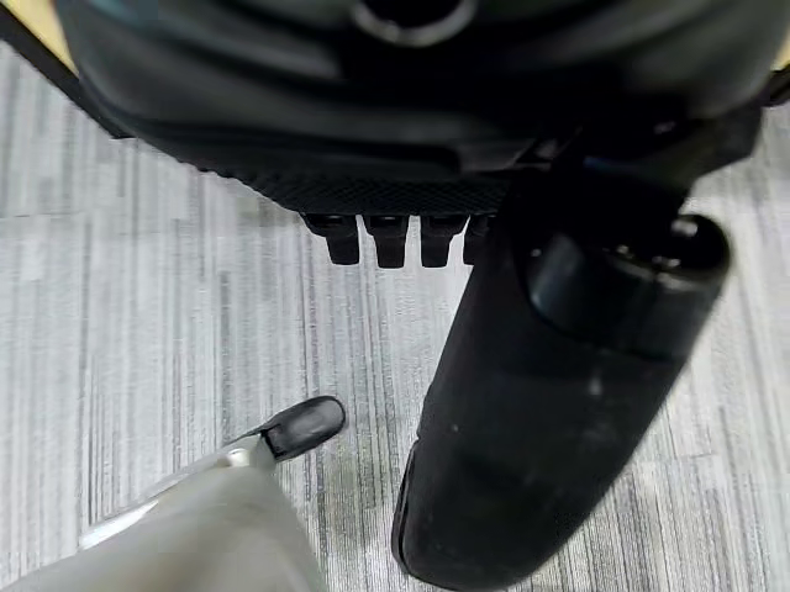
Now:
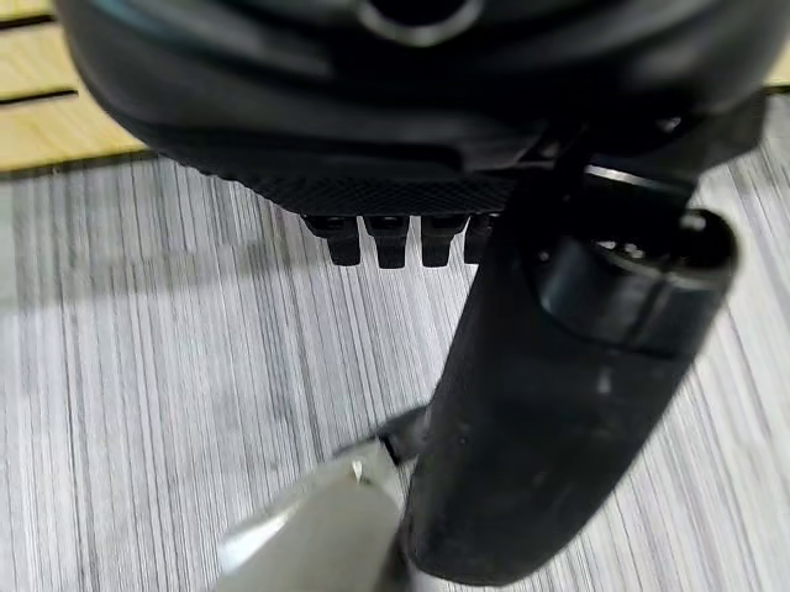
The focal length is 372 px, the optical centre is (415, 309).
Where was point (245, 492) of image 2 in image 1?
hidden
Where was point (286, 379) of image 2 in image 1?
hidden
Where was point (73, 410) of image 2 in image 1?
[311, 322]
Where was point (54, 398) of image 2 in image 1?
[295, 311]
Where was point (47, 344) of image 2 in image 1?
[291, 264]
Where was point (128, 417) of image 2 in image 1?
[357, 334]
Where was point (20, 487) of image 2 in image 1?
[261, 383]
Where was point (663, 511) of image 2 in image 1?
out of view
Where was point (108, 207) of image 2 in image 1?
hidden
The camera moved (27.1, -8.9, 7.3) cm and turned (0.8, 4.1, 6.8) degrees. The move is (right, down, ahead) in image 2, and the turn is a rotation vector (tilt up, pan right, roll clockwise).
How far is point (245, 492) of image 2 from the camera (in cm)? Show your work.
Same point in image 1: hidden, so can't triangulate
Depth ≈ 51.6 cm
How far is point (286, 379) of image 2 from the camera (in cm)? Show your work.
Same point in image 1: hidden, so can't triangulate
Depth ≈ 54.6 cm
